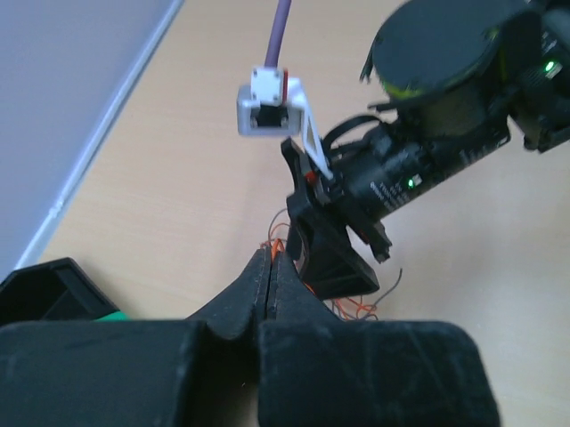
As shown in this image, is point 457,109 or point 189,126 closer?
point 457,109

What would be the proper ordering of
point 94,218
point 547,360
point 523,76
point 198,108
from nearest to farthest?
point 523,76, point 547,360, point 94,218, point 198,108

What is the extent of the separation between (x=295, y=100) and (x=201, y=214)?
30.1 cm

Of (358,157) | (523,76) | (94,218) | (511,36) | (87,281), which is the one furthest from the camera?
(94,218)

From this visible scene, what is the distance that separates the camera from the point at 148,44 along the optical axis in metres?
0.652

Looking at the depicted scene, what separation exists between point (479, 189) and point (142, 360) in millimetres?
447

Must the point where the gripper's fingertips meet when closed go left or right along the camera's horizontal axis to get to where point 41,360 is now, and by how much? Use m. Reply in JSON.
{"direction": "left", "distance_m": 0.017}

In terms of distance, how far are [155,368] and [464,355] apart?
2.9 centimetres

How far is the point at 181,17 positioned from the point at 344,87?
0.384 metres

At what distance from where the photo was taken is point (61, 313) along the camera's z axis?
0.460 m

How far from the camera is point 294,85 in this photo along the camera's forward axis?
221mm

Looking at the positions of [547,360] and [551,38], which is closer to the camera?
[551,38]

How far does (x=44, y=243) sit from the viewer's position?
1.721ft

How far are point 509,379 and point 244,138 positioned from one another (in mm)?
429

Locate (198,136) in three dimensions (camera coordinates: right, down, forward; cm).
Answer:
(-13.8, -12.6, 53.6)

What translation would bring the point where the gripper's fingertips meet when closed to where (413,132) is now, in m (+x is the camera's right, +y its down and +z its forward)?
(0.081, -0.067, 0.057)

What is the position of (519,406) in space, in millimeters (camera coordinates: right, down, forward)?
(214, 173, 318)

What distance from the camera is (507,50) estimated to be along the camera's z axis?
0.542 feet

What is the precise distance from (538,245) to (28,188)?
0.671 m

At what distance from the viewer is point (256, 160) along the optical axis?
1.616 ft

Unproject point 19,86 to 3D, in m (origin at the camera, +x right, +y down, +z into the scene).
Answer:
(-0.367, -0.180, 0.471)

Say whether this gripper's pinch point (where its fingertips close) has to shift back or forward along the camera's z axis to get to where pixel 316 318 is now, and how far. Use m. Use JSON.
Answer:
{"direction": "back", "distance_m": 0.072}

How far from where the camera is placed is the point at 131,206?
20.08 inches

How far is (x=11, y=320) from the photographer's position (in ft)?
1.419

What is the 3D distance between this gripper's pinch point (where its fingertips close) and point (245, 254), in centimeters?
29.5

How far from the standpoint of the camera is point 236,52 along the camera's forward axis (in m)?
0.593

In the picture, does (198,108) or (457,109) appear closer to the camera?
(457,109)
